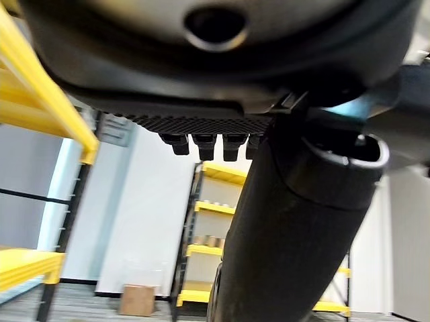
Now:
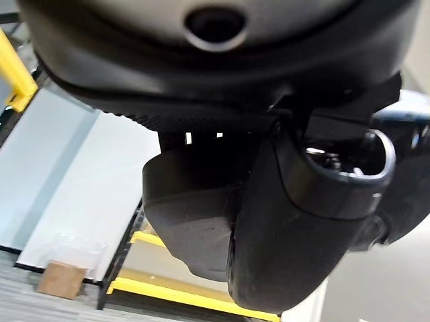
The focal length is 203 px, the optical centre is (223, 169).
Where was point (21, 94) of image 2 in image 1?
[88, 149]
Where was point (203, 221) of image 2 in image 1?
hidden
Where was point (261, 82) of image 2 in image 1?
on the gripper
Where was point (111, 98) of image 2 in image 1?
on the gripper
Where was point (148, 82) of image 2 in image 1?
on the gripper
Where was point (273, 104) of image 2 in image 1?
on the gripper
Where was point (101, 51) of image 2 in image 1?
on the gripper
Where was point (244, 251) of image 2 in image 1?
on the gripper
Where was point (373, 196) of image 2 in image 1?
on the gripper
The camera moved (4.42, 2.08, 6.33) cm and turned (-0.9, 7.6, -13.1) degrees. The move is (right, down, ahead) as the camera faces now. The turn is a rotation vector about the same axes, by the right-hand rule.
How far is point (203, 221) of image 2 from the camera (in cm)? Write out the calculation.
Match in image 1: hidden, so can't triangulate
Depth by eye ≈ 12.1 cm
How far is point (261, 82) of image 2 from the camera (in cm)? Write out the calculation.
Match in image 1: it moves with the camera, so can't triangulate
Depth by eye ≈ 5.9 cm
